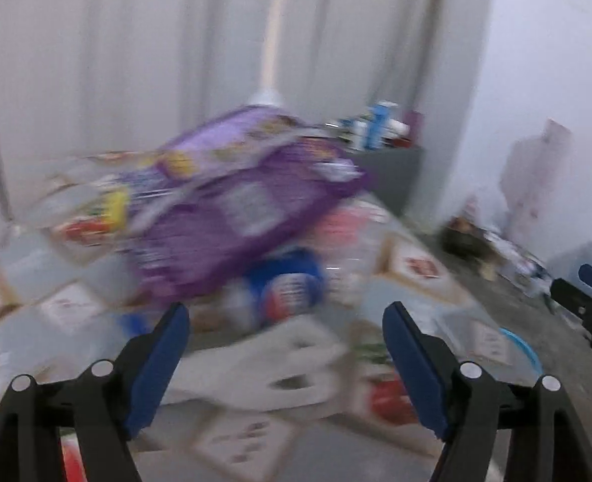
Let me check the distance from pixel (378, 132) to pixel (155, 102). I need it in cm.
About 84.6 cm.
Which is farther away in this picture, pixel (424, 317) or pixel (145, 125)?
Pixel (145, 125).
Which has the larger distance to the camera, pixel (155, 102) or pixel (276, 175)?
Pixel (155, 102).
